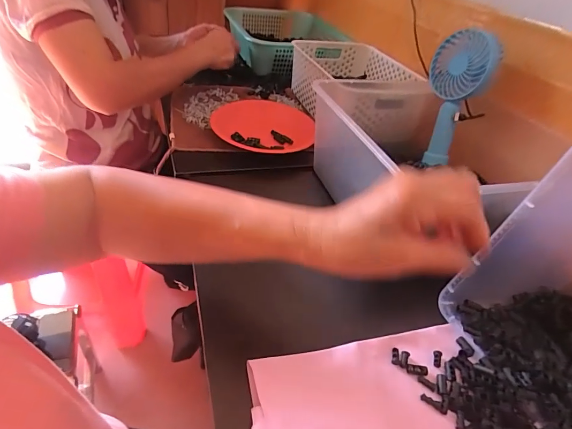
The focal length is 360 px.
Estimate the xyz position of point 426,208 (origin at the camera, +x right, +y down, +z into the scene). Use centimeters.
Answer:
(9.7, -0.4, 26.0)

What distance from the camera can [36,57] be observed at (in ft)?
2.005

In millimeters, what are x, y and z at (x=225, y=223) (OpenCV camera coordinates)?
(-52, 8, 299)

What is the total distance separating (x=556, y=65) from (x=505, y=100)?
0.069 metres

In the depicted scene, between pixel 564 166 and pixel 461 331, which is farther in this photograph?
pixel 461 331

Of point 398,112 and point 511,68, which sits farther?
point 398,112

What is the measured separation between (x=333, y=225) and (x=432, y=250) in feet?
0.236

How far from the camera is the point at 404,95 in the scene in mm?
649

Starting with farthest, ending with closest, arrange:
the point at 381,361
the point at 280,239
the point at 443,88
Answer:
1. the point at 443,88
2. the point at 381,361
3. the point at 280,239

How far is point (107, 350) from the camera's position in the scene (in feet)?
3.384

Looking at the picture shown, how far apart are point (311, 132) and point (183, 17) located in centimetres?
71.3

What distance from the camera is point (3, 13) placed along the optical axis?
56.8 cm

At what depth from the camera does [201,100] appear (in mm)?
755

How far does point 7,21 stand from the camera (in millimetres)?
578

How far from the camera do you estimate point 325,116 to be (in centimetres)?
73.8

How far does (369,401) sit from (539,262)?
253 mm

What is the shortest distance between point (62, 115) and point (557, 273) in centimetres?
83.2

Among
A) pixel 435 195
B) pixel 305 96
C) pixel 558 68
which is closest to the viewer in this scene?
pixel 435 195

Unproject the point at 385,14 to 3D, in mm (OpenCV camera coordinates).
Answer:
(235, -482, 888)

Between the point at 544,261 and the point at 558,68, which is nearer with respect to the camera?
the point at 544,261

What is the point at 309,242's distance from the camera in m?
0.285

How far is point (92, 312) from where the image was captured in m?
0.977

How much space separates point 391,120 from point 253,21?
2.312 feet
